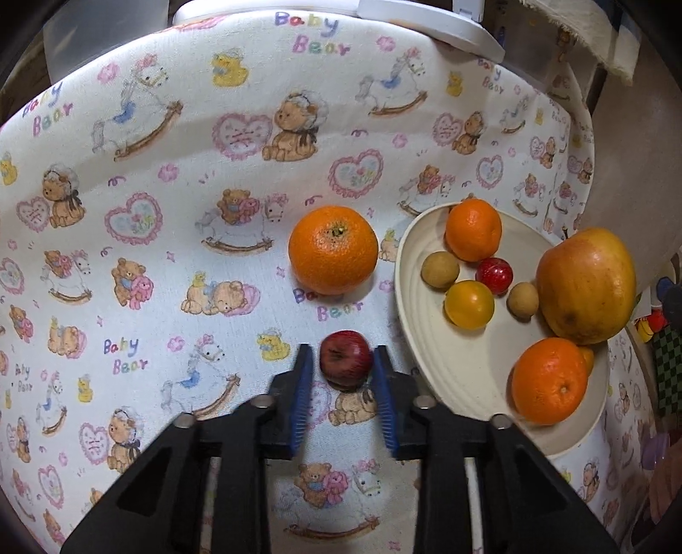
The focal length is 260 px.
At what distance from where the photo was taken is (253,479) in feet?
0.156

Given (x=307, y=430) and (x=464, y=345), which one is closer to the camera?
(x=307, y=430)

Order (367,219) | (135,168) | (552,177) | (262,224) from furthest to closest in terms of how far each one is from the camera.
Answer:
(552,177)
(367,219)
(262,224)
(135,168)

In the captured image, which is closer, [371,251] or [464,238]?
[371,251]

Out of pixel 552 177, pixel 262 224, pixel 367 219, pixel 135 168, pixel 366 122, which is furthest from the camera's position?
pixel 552 177

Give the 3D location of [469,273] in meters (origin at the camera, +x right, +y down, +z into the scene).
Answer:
(0.094, -0.008, 0.172)

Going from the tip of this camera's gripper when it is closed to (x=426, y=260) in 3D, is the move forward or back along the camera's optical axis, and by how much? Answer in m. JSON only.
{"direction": "forward", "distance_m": 0.027}

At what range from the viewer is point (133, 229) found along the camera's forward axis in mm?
108

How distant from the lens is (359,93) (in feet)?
0.356

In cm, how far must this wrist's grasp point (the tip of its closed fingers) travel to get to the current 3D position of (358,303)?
3.5

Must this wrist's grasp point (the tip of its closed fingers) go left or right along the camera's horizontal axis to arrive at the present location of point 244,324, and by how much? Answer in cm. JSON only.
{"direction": "left", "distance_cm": 5.2}

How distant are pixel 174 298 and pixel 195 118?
104 millimetres

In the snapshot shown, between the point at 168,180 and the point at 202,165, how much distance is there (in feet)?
0.063

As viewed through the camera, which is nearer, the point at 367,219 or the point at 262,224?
the point at 262,224

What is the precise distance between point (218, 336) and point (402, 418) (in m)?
0.105

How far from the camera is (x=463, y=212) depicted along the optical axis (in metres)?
0.157

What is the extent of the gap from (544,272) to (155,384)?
24.5 cm

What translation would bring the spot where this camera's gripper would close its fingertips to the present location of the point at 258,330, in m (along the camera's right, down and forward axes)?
(-0.044, -0.010, 0.006)

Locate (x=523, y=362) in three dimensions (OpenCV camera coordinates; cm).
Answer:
(9.9, 4.2, 11.1)

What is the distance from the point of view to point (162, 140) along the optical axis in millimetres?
85

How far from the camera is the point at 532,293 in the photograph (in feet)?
0.456

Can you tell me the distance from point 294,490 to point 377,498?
0.126 feet

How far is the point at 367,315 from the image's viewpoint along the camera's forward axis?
0.150 metres

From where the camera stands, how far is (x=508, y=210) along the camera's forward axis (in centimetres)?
20.8

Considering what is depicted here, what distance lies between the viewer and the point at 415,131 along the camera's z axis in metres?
0.138

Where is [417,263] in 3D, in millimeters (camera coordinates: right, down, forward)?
(50, -14, 163)

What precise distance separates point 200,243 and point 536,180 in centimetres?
29.8
